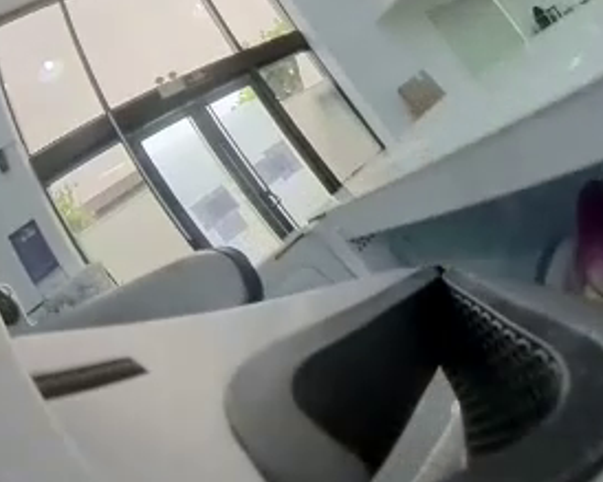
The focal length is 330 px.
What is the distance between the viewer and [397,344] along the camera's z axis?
0.10 metres

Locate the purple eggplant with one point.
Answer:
[599, 236]

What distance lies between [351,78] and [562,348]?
4.43 m

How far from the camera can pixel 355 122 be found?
14.168 feet

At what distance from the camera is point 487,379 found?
3.61 inches

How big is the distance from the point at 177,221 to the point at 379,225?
12.611ft

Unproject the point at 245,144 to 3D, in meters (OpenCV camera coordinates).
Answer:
(-0.692, -1.082, 4.036)

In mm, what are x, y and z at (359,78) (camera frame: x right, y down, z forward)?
(643, -2055, 3972)

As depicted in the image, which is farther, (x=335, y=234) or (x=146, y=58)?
(x=146, y=58)

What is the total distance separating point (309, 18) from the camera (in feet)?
12.60

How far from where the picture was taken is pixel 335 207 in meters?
0.27

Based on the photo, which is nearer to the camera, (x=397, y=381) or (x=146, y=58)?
(x=397, y=381)

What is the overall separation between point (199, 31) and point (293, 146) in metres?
1.86

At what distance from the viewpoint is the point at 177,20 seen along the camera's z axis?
12.310ft

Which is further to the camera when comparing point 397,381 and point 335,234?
point 335,234

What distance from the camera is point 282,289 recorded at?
0.28 meters

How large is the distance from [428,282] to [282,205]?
13.285 feet

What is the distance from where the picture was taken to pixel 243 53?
12.861ft
